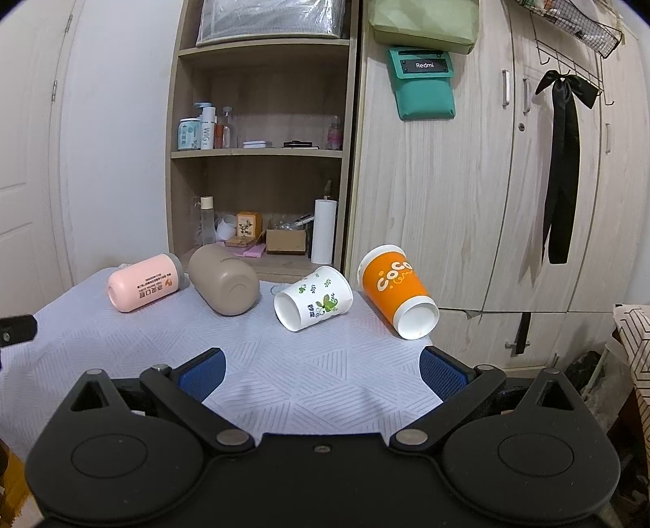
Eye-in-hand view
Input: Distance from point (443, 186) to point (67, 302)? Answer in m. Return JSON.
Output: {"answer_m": 0.79}
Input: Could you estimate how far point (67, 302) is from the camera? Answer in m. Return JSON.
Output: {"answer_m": 0.36}
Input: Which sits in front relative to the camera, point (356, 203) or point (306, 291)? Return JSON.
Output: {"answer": "point (306, 291)"}
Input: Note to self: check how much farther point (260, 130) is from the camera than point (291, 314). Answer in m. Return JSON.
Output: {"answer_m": 0.54}
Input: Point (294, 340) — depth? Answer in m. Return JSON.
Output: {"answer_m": 0.35}
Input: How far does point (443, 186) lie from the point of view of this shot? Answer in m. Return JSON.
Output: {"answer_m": 0.63}
